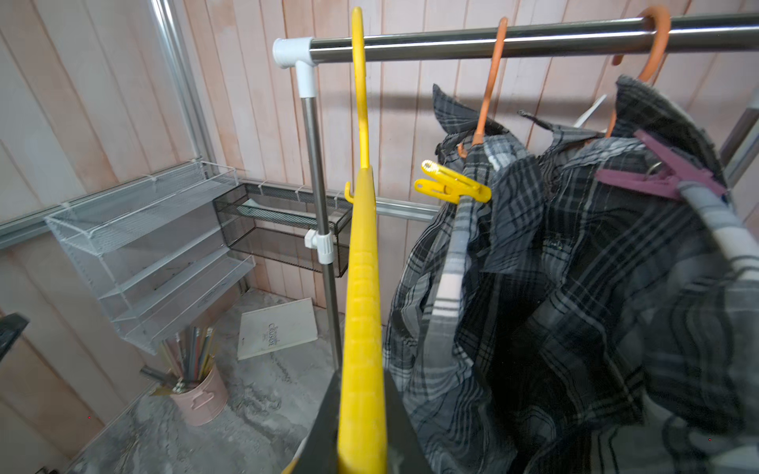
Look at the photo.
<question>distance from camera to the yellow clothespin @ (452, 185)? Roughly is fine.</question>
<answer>about 21 centimetres</answer>
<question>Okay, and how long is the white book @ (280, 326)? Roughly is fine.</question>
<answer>about 22 centimetres</answer>
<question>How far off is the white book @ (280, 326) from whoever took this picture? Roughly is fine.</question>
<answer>about 80 centimetres</answer>
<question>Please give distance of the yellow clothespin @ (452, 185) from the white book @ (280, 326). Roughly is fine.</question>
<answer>about 73 centimetres</answer>
